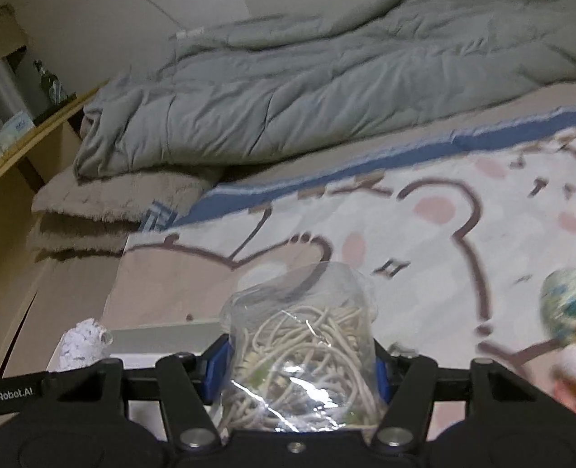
Depth reading at the point at (327, 202)?
Answer: 433 mm.
The point at (42, 315) is how far from the camera?
Answer: 564 mm.
How far does the camera sit from the point at (545, 241)?
Answer: 271 mm.
Estimate the distance between the camera and the point at (68, 132).
Answer: 844 mm.
Guess how far the point at (18, 222) is from the lens.
Answer: 825 mm.
